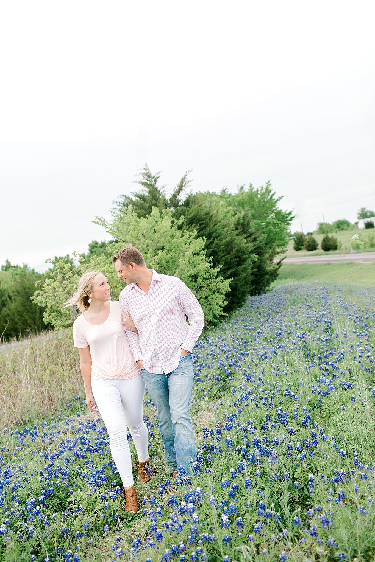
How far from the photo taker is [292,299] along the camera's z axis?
11.3m

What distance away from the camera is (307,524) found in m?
2.66

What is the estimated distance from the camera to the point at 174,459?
378cm

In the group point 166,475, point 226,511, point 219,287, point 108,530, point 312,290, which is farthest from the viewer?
point 312,290

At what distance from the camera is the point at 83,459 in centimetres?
420

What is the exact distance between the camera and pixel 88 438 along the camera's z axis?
4.63 m

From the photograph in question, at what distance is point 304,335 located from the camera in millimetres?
6121

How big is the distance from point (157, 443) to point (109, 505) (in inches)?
48.0

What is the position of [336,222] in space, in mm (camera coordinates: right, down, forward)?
(29230, -11526, 75875)

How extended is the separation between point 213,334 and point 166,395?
5.62 meters

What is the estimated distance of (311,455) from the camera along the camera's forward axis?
10.5 feet

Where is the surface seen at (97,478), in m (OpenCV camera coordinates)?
(-0.84, 1.86, 3.64)

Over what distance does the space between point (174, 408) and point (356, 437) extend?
160 centimetres

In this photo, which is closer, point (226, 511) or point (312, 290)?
point (226, 511)

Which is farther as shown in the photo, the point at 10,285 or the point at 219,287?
the point at 10,285

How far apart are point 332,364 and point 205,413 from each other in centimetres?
171

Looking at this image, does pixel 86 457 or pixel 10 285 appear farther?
pixel 10 285

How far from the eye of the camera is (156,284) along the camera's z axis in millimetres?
3549

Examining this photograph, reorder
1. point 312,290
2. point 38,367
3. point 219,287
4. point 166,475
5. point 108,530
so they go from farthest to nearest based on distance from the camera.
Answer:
point 312,290
point 219,287
point 38,367
point 166,475
point 108,530

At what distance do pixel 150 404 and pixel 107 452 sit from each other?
138 cm

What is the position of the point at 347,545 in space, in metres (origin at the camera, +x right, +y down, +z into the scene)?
(0.92, 1.52, 2.22)

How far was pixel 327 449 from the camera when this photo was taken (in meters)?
3.16

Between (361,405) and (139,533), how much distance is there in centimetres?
235
